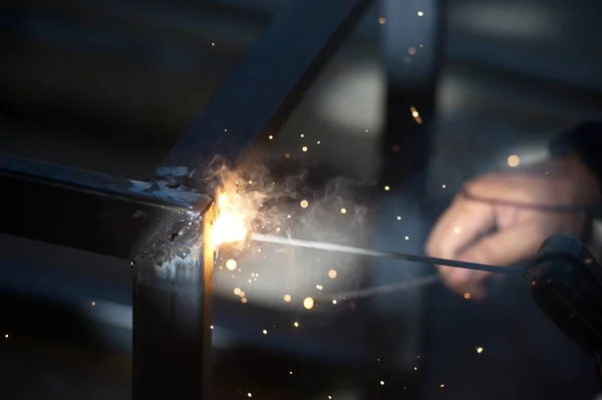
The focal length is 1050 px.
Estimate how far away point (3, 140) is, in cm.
77.8
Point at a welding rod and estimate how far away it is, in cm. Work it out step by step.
Pixel: (386, 254)
Endpoints: (250, 238), (525, 272)
Span in pixels = sqrt((525 - 250)**2 + (272 - 238)**2) = 277 px
Actual span ~ 17.0 cm
Distance from the camera = focal length * actual span / span in pixels = 1050 * 17.0 / 277 = 64.4 cm
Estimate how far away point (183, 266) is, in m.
0.522
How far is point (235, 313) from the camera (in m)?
0.722
